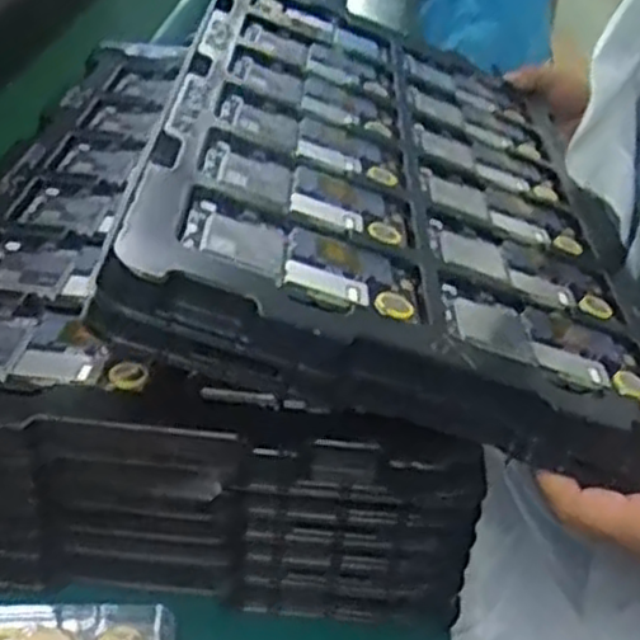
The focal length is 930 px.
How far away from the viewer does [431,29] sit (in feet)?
4.957

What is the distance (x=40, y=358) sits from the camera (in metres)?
0.498

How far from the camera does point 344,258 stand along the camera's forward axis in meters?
0.493

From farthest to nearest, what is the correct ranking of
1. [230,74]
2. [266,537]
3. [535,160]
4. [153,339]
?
[535,160]
[230,74]
[266,537]
[153,339]

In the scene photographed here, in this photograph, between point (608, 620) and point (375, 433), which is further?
point (608, 620)

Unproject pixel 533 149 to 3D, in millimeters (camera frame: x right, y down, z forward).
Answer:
(175, -140, 765)

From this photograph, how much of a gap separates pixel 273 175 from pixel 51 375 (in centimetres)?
17.3

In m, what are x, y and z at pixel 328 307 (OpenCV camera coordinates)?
(0.004, -0.006, 0.455)

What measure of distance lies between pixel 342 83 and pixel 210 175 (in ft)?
0.785

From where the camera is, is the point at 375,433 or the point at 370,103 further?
the point at 370,103

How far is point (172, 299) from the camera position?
1.370ft

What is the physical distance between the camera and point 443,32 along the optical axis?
1.498 metres

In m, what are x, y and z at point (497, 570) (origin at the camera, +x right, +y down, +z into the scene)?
(0.132, 0.187, 0.681)

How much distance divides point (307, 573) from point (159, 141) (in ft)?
0.851

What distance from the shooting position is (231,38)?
70.6 centimetres

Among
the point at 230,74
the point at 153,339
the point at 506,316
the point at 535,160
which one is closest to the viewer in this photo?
the point at 153,339

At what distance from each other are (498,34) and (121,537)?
1.177 metres

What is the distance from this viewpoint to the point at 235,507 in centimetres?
46.3

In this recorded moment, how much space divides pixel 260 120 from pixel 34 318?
0.633 ft

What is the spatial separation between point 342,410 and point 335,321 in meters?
0.042

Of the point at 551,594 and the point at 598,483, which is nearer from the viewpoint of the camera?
the point at 598,483

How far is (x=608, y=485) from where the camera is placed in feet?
1.464

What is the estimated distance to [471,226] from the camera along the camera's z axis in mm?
600
